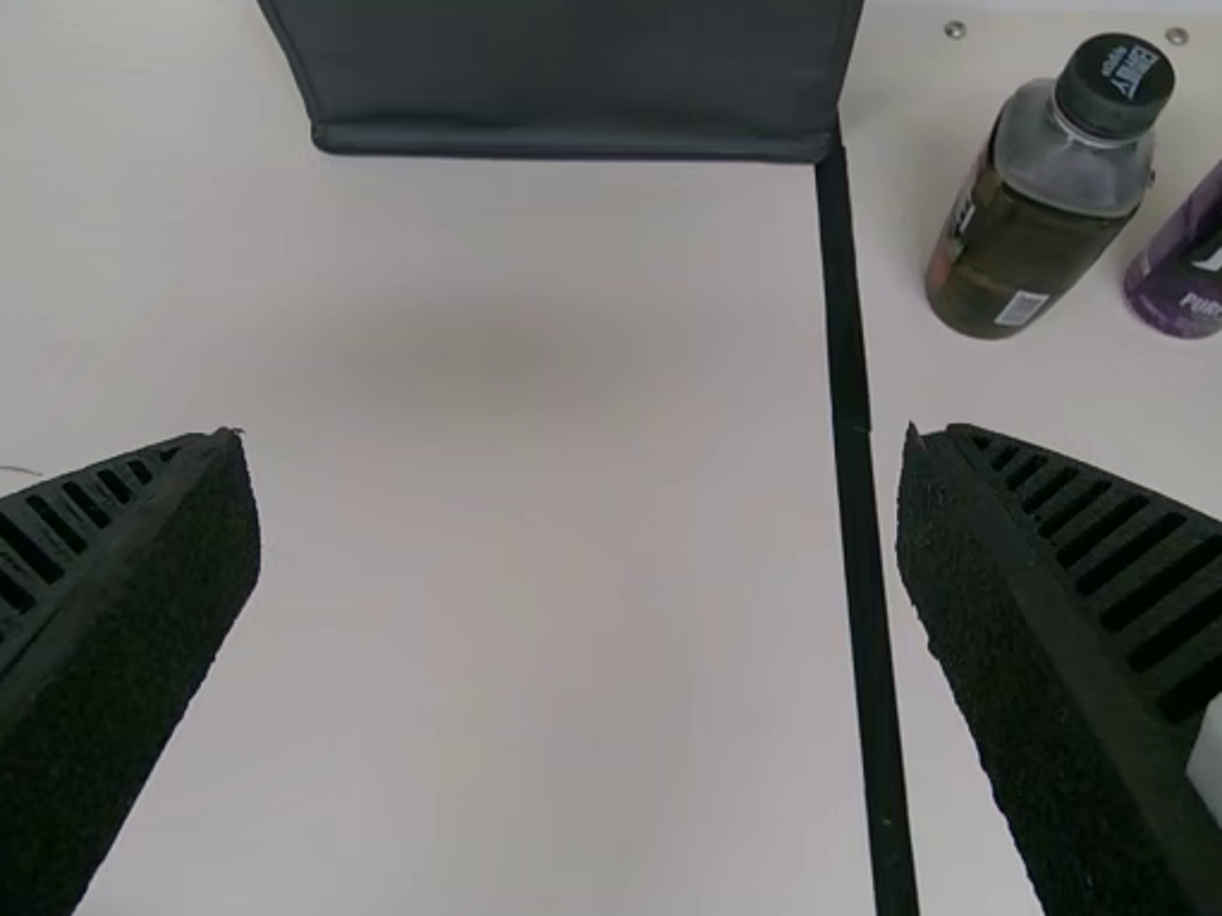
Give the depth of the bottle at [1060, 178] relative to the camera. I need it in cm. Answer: From the viewpoint of this photo, the bottle at [1060, 178] is 38.2 centimeters away.
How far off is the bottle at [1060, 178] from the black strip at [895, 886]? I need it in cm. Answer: A string stretched from the black strip at [895, 886] to the bottle at [1060, 178] would measure 29.9 centimeters.
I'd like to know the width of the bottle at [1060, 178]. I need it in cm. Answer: The span of the bottle at [1060, 178] from edge to edge is 6.5 centimeters.
